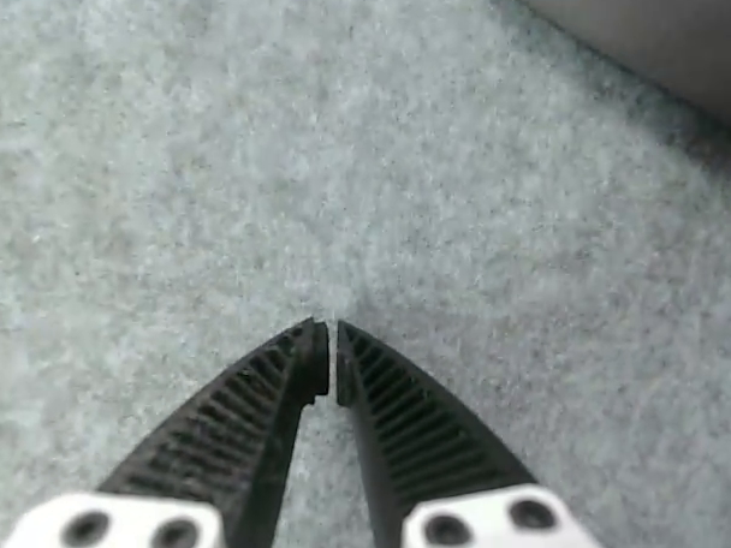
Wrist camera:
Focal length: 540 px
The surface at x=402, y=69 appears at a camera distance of 5.4 in.
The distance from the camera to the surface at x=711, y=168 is 5.4 in.
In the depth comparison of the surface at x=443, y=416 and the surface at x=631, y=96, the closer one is the surface at x=443, y=416.
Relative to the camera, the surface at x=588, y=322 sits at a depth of 5.4 in.
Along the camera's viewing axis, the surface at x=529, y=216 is 5.4 in out.
